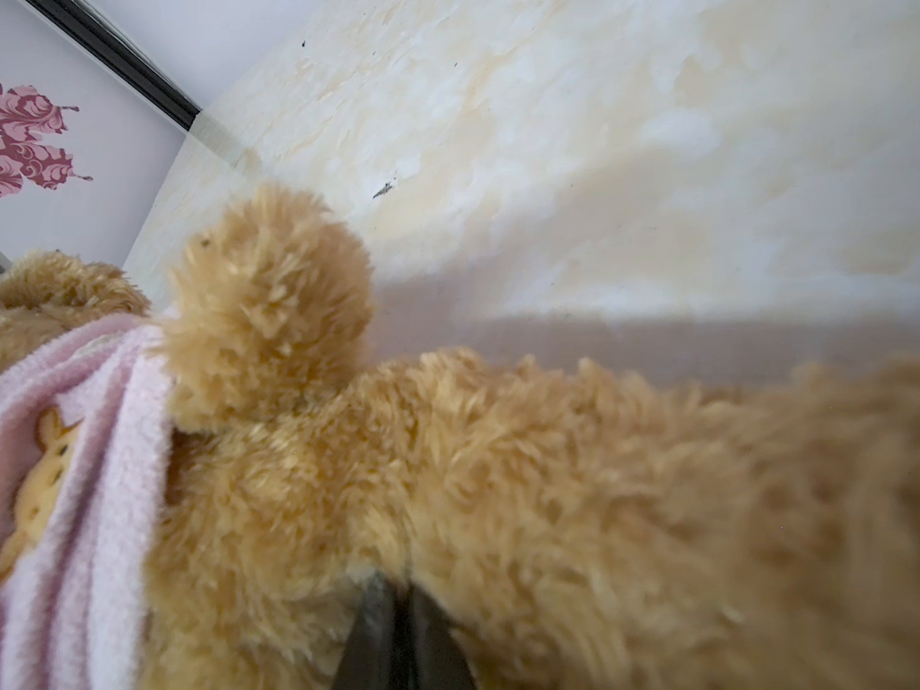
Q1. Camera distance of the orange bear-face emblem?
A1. About 4.2 in

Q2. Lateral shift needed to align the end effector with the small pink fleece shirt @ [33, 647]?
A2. Left: 3.2 in

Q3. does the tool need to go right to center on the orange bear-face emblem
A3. No

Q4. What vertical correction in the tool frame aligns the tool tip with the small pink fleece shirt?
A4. Down: 0.4 in

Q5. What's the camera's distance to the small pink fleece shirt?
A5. About 3.6 in

